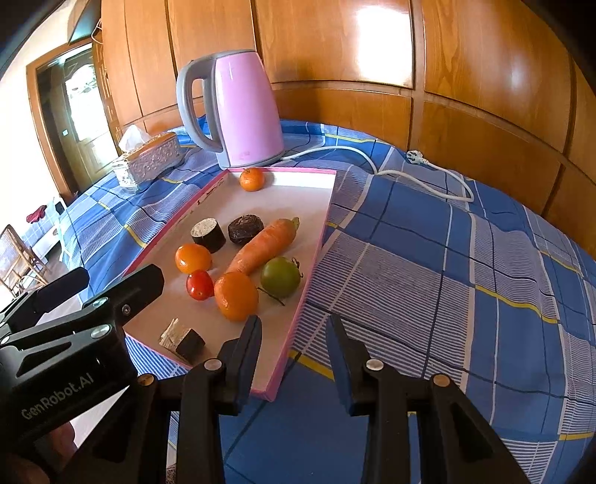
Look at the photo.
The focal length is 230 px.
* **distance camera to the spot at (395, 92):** 0.35 m
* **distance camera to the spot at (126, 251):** 0.27 m
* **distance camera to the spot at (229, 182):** 0.35 m
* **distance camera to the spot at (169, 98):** 0.62 m
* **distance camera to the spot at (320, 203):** 0.30 m
